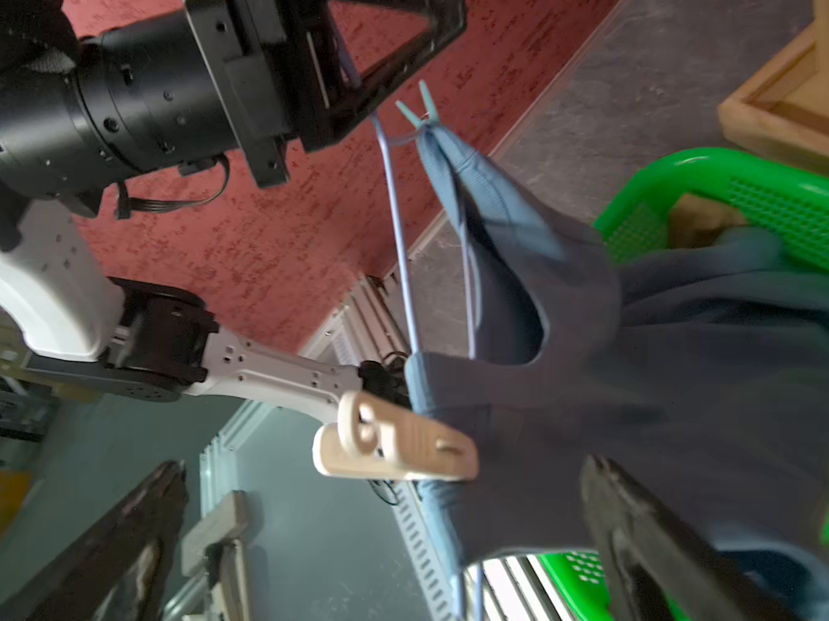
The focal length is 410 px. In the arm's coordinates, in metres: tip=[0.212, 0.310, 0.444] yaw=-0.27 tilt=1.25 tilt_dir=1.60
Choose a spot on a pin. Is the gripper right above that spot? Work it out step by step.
Pin: at (394, 446)
Where the gripper would land: (550, 530)
Gap right in the image ≈ -0.016 m
Gap up in the image ≈ 0.015 m
Image right, in the arm's axes = (cos(yaw), sin(yaw)) = (cos(-0.27), sin(-0.27)) = (0.964, -0.267)
Image up, in the arm's axes = (-sin(yaw), cos(yaw)) = (0.267, 0.964)
Move = gap right × image right + gap up × image up = -0.016 × (0.964, -0.267) + 0.015 × (0.267, 0.964) = (-0.011, 0.019) m
New position = tip + move = (0.212, 0.310) + (-0.011, 0.019) = (0.201, 0.329) m
Distance to move = √((-0.011)² + 0.019²) = 0.022 m
Lined up (within 0.02 m)? 0.022 ≥ 0.02, so no
